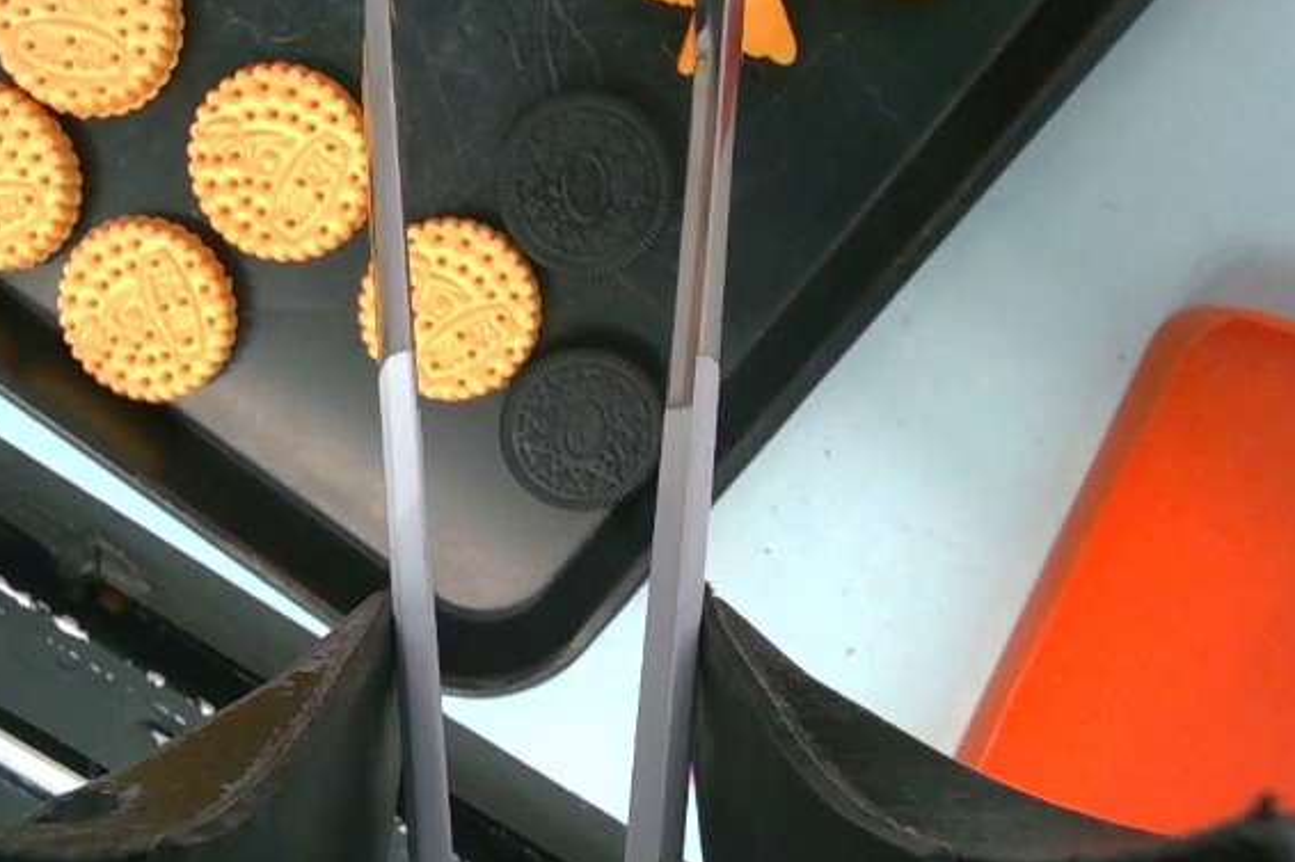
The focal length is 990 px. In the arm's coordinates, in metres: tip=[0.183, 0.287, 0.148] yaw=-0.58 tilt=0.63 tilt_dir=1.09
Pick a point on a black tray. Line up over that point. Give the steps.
Black tray: pixel (882, 126)
Where the gripper would land: (580, 448)
Gap right in the image ≈ 0.077 m
Gap up in the image ≈ 0.084 m
Image right, in the arm's axes = (cos(yaw), sin(yaw)) = (cos(-0.58), sin(-0.58)) = (0.836, -0.548)
Image up, in the arm's axes = (-sin(yaw), cos(yaw)) = (0.548, 0.836)
Move = gap right * image right + gap up * image up = 0.077 * (0.836, -0.548) + 0.084 * (0.548, 0.836) = (0.110, 0.028) m
New position = tip + move = (0.183, 0.287) + (0.110, 0.028) = (0.293, 0.315) m
Length of the move = sqrt(0.110^2 + 0.028^2) = 0.114 m
Lined up before the move (within 0.02 m)? 0.114 >= 0.02, so no
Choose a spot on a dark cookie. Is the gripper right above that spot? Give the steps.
Dark cookie: pixel (586, 168)
Where the gripper would land: (580, 448)
Gap right in the image ≈ 0.001 m
Gap up in the image ≈ 0.072 m
Image right, in the arm's axes = (cos(yaw), sin(yaw)) = (cos(-0.58), sin(-0.58)) = (0.836, -0.548)
Image up, in the arm's axes = (-sin(yaw), cos(yaw)) = (0.548, 0.836)
Move = gap right * image right + gap up * image up = 0.001 * (0.836, -0.548) + 0.072 * (0.548, 0.836) = (0.040, 0.060) m
New position = tip + move = (0.183, 0.287) + (0.040, 0.060) = (0.223, 0.347) m
Length of the move = sqrt(0.040^2 + 0.060^2) = 0.072 m
Lined up (within 0.02 m)? 0.072 >= 0.02, so no
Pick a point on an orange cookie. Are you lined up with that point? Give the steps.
Orange cookie: pixel (275, 152)
Where the gripper would land: (580, 448)
Gap right in the image ≈ -0.078 m
Gap up in the image ≈ 0.076 m
Image right, in the arm's axes = (cos(yaw), sin(yaw)) = (cos(-0.58), sin(-0.58)) = (0.836, -0.548)
Image up, in the arm's axes = (-sin(yaw), cos(yaw)) = (0.548, 0.836)
Move = gap right * image right + gap up * image up = -0.078 * (0.836, -0.548) + 0.076 * (0.548, 0.836) = (-0.024, 0.106) m
New position = tip + move = (0.183, 0.287) + (-0.024, 0.106) = (0.159, 0.393) m
Length of the move = sqrt((-0.024)^2 + 0.106^2) = 0.109 m
Lined up (within 0.02 m)? 0.109 >= 0.02, so no
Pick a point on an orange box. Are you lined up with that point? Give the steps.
Orange box: pixel (1266, 643)
Where the gripper would land: (580, 448)
Gap right in the image ≈ 0.203 m
Gap up in the image ≈ -0.058 m
Image right, in the arm's axes = (cos(yaw), sin(yaw)) = (cos(-0.58), sin(-0.58)) = (0.836, -0.548)
Image up, in the arm's axes = (-sin(yaw), cos(yaw)) = (0.548, 0.836)
Move = gap right * image right + gap up * image up = 0.203 * (0.836, -0.548) + (-0.058) * (0.548, 0.836) = (0.138, -0.160) m
New position = tip + move = (0.183, 0.287) + (0.138, -0.160) = (0.321, 0.127) m
Length of the move = sqrt(0.138^2 + (-0.160)^2) = 0.211 m
Lined up (within 0.02 m)? 0.211 >= 0.02, so no
